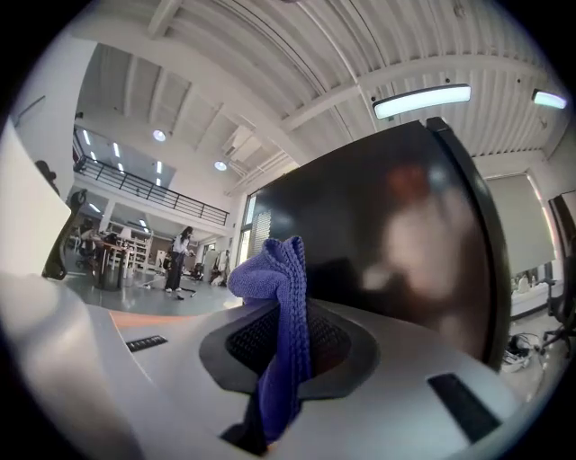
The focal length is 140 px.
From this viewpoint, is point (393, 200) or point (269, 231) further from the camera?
point (269, 231)

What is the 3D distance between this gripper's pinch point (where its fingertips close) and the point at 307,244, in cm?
8.5

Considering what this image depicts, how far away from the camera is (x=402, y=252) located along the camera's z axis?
10.5cm

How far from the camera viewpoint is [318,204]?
0.19 metres

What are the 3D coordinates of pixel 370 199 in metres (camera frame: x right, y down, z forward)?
(0.088, -0.037, 0.139)

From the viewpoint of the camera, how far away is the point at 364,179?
5.87 inches

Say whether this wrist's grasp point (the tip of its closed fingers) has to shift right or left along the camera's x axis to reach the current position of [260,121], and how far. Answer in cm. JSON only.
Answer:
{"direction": "left", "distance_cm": 36.7}

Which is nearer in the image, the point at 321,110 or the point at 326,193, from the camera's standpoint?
the point at 326,193

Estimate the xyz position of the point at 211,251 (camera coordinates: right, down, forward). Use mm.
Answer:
(-4066, 977, 6277)

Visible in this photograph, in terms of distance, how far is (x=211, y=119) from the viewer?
3.88m

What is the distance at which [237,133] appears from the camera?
3.90 meters

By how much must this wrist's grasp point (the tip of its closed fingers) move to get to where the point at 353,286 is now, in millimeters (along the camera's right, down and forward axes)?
(69, 3, 20)

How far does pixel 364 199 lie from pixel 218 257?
6.78 metres

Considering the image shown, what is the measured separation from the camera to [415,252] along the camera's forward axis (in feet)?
0.32

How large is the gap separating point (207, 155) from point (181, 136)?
1.56 metres

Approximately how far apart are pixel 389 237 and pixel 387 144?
0.406ft

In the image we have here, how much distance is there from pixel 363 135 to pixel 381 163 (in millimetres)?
2188

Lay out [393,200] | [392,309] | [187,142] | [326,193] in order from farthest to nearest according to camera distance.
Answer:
[187,142], [326,193], [393,200], [392,309]

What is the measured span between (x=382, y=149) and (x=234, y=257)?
6.33 meters

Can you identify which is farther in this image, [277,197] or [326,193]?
[277,197]

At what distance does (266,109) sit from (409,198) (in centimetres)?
192.0

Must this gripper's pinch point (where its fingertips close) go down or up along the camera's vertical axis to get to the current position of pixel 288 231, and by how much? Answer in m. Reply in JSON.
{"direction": "up", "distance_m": 0.054}

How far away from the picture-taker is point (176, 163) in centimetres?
454.9

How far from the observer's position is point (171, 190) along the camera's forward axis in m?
4.50

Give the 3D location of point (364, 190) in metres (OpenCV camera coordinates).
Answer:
(0.085, -0.048, 0.146)

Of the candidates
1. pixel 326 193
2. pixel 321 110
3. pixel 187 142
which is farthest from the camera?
pixel 187 142

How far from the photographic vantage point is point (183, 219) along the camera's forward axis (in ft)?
15.85
